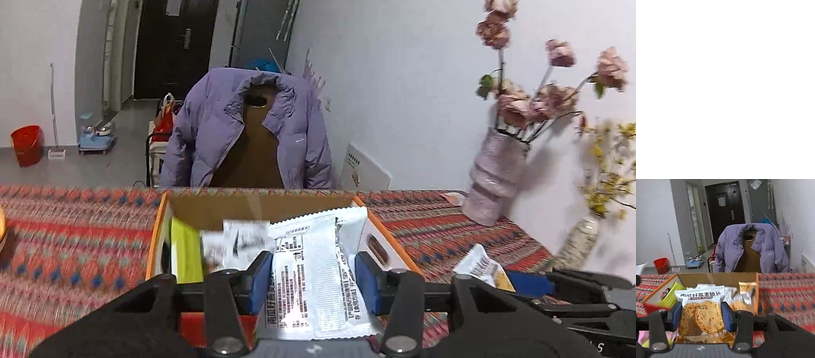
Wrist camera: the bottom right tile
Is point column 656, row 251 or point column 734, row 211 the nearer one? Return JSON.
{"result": "point column 656, row 251"}
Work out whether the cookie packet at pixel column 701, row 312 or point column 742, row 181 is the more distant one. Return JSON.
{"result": "point column 742, row 181"}
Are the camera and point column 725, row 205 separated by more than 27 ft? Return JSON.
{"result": false}
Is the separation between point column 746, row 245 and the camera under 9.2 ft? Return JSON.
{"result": true}
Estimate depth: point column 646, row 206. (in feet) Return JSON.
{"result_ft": 8.4}
